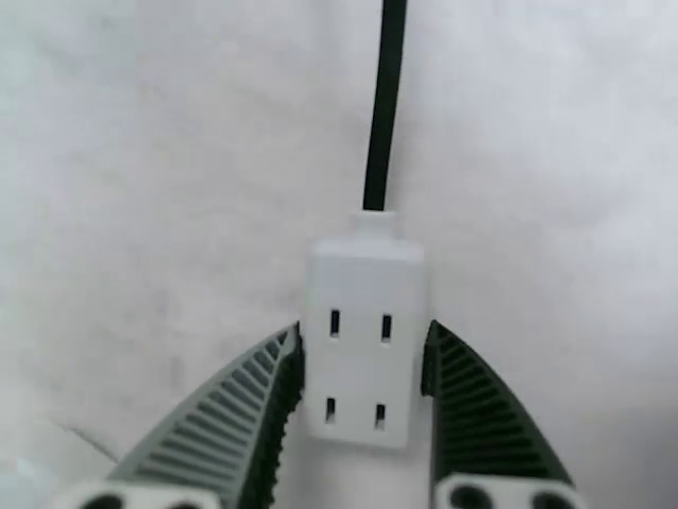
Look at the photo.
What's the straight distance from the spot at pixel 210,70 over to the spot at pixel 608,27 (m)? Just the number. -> 0.091
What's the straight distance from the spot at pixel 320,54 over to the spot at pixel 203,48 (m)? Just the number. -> 0.028
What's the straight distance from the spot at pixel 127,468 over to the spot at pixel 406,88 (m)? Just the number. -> 0.097
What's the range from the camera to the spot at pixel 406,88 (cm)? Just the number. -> 11.4
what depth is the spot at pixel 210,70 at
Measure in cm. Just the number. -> 11.5
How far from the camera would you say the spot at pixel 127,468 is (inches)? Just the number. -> 3.3
